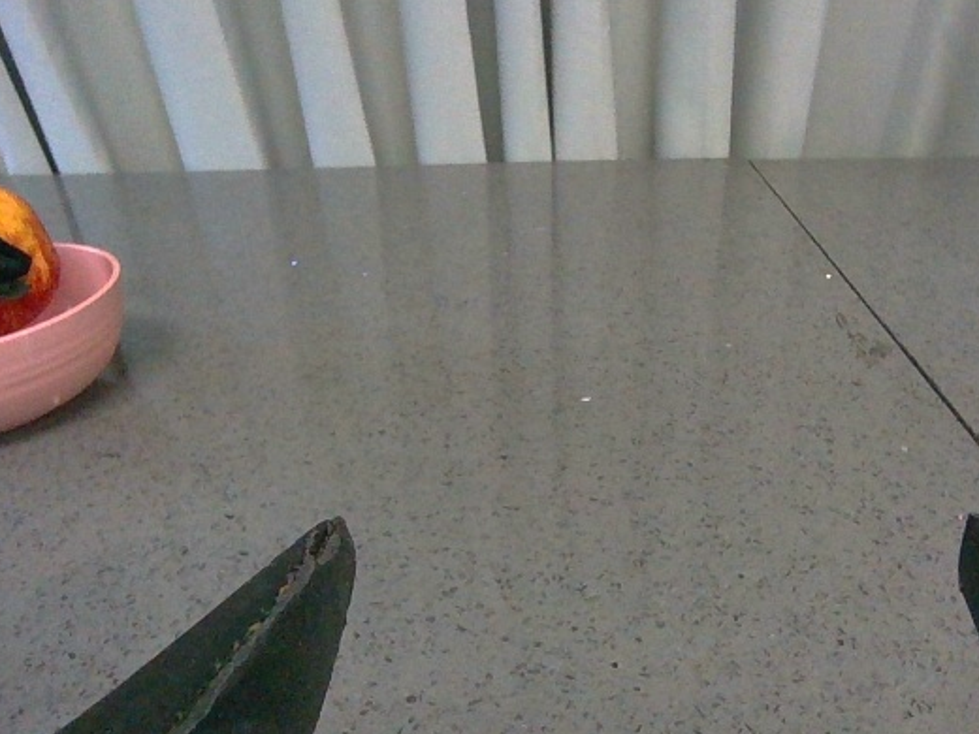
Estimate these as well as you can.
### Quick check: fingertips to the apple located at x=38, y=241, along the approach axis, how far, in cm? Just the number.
26.2

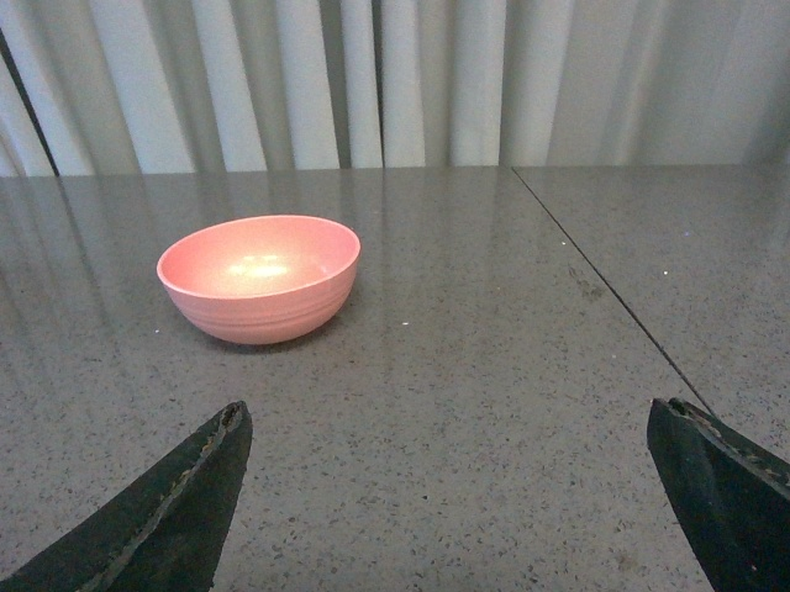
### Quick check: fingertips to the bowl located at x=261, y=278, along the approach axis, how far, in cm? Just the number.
28.0

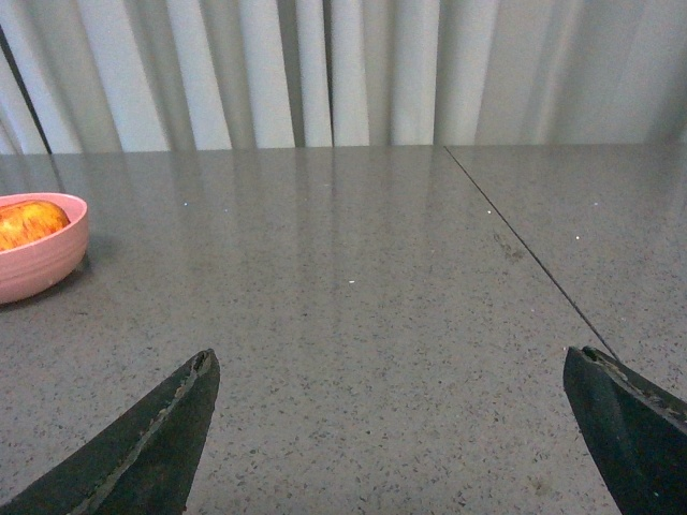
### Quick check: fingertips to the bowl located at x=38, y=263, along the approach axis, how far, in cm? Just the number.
19.8

